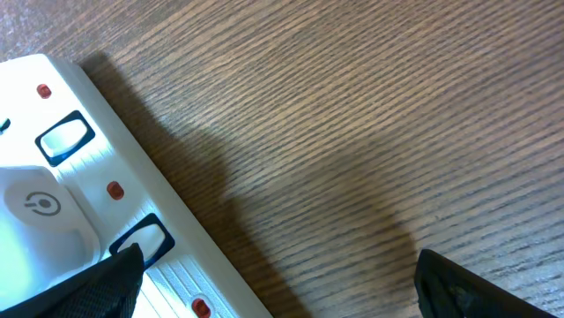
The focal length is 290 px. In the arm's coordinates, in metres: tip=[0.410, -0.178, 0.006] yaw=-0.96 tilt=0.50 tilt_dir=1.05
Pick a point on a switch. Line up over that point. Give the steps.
Switch: pixel (62, 140)
Spot straight below the gripper: (288, 248)
Offset right in the picture: about -0.090 m
Offset up in the picture: about 0.042 m
Picture right, in the arm's axes = (cos(yaw), sin(yaw)) = (cos(-0.96), sin(-0.96)) = (0.574, -0.819)
Picture up, in the arm's axes = (-sin(yaw), cos(yaw)) = (0.819, 0.574)
Move = offset right * picture right + offset up * picture up = -0.090 * (0.574, -0.819) + 0.042 * (0.819, 0.574) = (-0.017, 0.098) m
Target = tip + move = (0.410, -0.178) + (-0.017, 0.098) = (0.393, -0.080) m
Length of the move = sqrt((-0.017)^2 + 0.098^2) = 0.099 m
Lined up before the move (within 0.02 m)? 0.099 >= 0.02, so no
